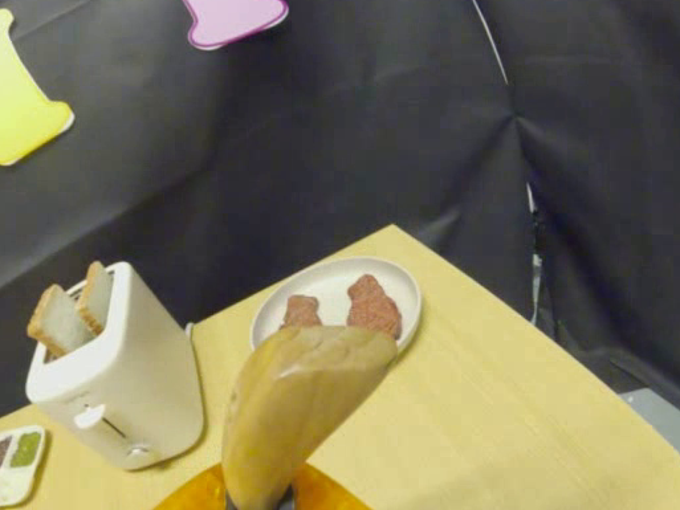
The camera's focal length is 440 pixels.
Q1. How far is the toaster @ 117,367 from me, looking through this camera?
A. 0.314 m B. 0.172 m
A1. A

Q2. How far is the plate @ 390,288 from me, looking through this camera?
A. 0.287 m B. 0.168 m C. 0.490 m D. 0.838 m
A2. C

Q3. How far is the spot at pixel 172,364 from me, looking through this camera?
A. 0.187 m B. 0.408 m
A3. B

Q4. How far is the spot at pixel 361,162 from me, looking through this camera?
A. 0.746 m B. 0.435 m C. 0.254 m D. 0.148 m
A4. A

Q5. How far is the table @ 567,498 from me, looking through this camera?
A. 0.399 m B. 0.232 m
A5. B

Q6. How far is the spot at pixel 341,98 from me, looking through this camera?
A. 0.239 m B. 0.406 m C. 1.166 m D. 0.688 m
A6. D

